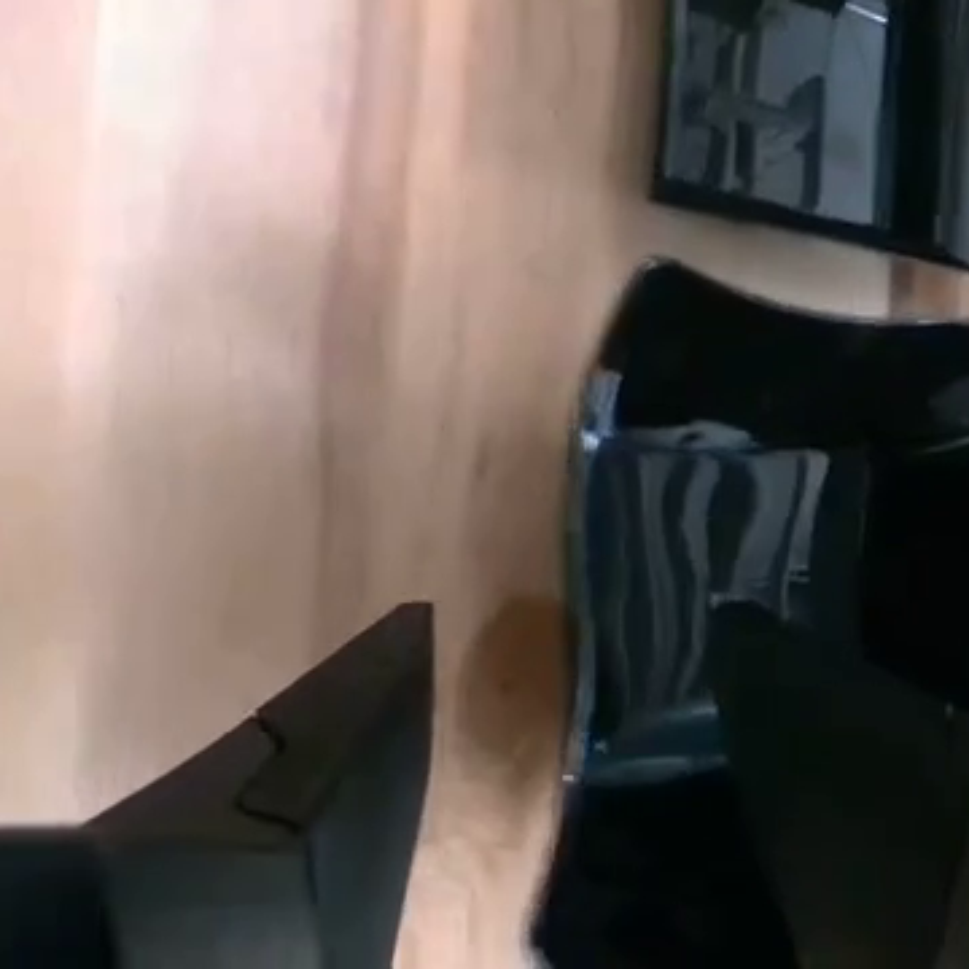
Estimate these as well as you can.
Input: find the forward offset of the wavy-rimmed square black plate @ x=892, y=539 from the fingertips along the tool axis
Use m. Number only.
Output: 0.031
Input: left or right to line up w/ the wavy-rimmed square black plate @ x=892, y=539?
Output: right
